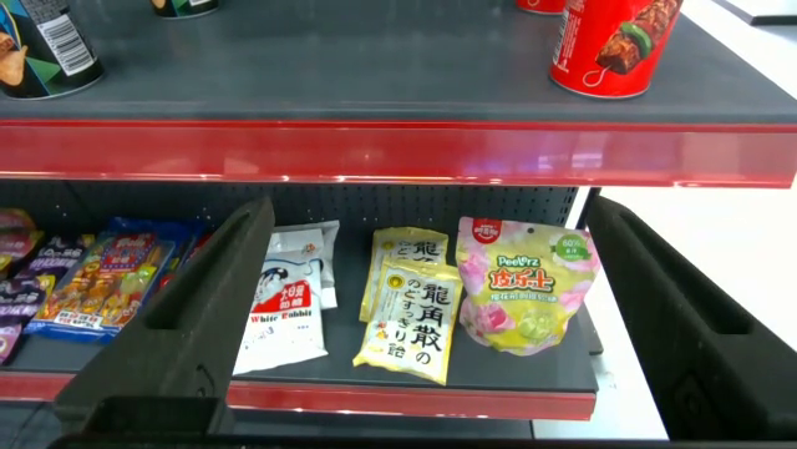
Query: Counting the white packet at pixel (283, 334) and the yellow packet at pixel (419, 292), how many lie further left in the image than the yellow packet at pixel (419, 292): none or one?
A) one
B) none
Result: A) one
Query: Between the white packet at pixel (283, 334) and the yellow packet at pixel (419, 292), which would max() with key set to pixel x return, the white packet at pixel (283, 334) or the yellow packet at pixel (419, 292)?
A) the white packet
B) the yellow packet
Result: B) the yellow packet
